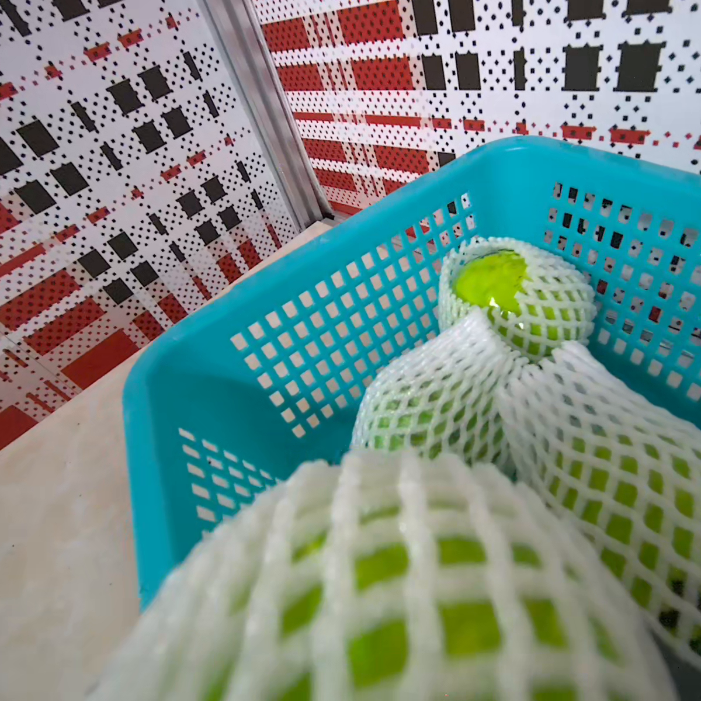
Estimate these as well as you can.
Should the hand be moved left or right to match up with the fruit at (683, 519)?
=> Right.
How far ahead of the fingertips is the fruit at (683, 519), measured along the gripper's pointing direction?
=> Approx. 22 mm.
